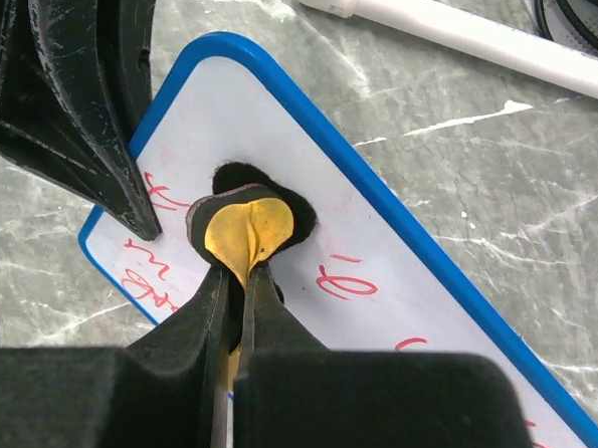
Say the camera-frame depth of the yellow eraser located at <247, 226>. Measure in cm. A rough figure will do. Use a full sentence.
Relative to the camera, the yellow eraser located at <247, 226> sits at a depth of 13 cm.
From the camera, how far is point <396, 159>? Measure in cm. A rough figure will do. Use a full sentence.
The estimated depth of point <396, 159> from the camera is 34 cm.
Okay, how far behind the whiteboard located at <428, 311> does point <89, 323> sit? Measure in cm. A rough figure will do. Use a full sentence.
Along the optical axis, point <89, 323> is offset behind the whiteboard located at <428, 311> by 16 cm.
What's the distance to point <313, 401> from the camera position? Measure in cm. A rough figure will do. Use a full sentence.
From the lens, point <313, 401> is about 3 cm away.
